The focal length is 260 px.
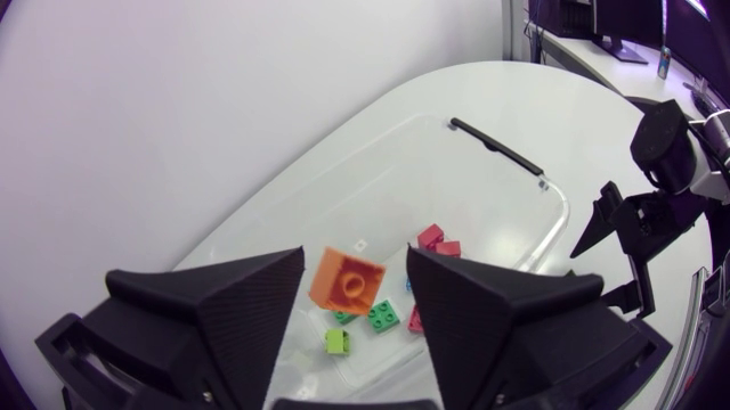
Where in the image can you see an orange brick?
(347, 283)

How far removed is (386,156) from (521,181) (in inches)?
5.41

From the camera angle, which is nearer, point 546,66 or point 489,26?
point 546,66

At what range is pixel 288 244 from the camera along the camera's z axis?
0.840ft

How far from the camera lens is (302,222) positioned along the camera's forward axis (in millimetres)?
254

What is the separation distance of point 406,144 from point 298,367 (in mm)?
314

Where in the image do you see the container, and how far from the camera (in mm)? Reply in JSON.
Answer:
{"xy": [501, 195], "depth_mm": 216}

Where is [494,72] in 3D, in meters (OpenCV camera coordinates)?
(0.406, -0.329, 0.618)

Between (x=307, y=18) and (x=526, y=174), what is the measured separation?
47.5 cm

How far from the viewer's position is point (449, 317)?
6.4 centimetres

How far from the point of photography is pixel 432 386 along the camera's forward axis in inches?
8.80

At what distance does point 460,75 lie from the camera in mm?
641

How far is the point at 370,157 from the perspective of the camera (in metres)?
0.258

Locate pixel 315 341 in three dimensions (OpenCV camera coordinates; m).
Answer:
(-0.052, 0.207, 0.298)

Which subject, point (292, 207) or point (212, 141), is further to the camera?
point (212, 141)

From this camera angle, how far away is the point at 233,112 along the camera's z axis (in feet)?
1.413

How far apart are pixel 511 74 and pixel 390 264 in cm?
63.6

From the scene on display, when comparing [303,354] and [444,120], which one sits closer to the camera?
[444,120]

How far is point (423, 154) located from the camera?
284mm
